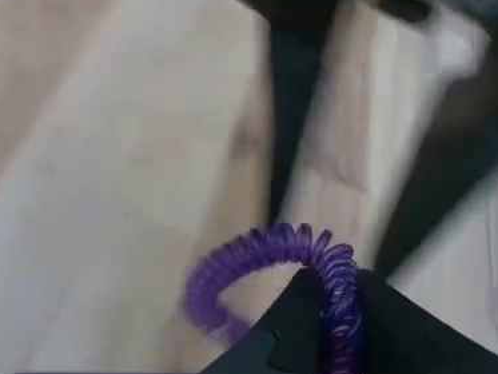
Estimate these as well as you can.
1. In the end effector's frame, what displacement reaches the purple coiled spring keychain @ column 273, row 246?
left 0.016 metres / up 0.011 metres / back 0.001 metres
